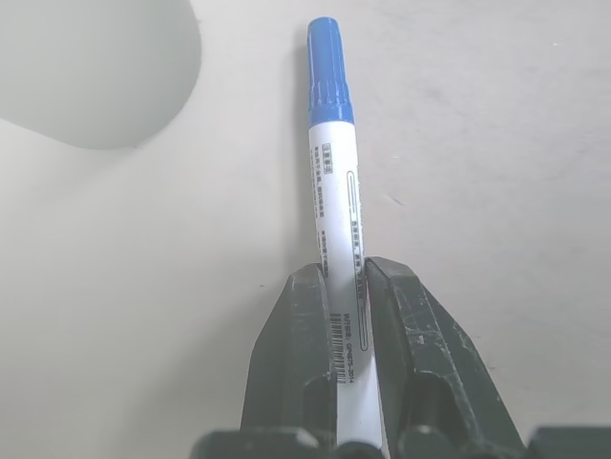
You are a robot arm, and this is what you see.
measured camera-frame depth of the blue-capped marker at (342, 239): 10cm
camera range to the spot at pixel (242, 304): 11cm
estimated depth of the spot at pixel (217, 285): 11cm
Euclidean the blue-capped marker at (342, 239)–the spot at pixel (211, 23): 8cm
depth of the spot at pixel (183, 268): 11cm
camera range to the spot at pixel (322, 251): 10cm
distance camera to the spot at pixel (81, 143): 11cm
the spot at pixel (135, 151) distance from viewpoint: 11cm
